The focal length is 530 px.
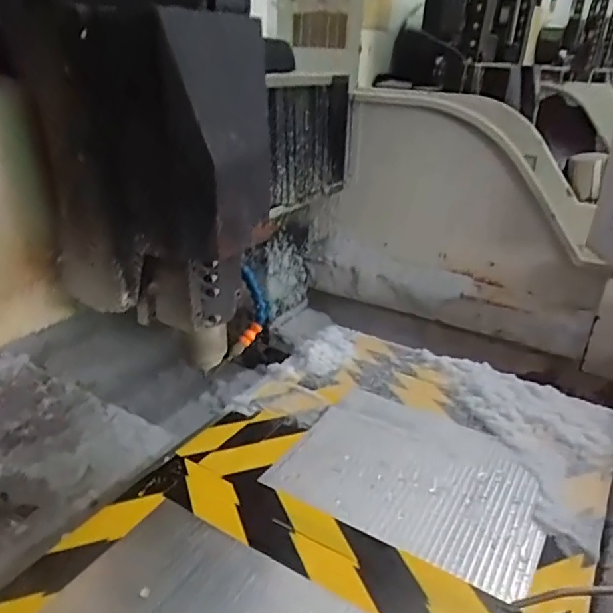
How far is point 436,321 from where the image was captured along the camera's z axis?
1.163 metres

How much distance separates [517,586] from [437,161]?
0.873 meters

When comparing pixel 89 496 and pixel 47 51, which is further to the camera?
pixel 89 496

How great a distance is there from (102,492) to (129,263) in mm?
329

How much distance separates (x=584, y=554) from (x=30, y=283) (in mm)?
664

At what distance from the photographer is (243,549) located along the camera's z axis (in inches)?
21.98

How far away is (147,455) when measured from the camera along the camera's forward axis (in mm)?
756

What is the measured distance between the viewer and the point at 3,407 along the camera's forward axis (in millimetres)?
848

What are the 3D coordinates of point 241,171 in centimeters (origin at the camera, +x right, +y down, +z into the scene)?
(-6.6, -13.7, 55.0)

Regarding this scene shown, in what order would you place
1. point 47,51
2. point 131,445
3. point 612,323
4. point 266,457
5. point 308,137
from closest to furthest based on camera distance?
point 47,51 < point 266,457 < point 131,445 < point 612,323 < point 308,137

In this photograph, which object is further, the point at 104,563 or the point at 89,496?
the point at 89,496

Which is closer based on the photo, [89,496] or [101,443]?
[89,496]

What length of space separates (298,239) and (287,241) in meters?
0.042

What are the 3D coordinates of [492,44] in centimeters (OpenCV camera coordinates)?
(60.5, -84.9, 176.0)

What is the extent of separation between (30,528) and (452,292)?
84.4 centimetres

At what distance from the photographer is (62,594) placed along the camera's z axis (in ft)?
1.657

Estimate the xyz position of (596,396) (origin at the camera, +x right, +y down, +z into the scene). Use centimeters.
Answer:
(58.1, 18.1, 106.3)

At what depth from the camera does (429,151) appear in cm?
114.6

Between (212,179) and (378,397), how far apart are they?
17.23 inches

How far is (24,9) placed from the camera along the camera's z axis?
49.9 centimetres

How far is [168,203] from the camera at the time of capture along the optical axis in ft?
1.772

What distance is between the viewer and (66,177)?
1.820ft

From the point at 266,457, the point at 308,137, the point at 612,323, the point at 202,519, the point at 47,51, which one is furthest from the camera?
the point at 308,137
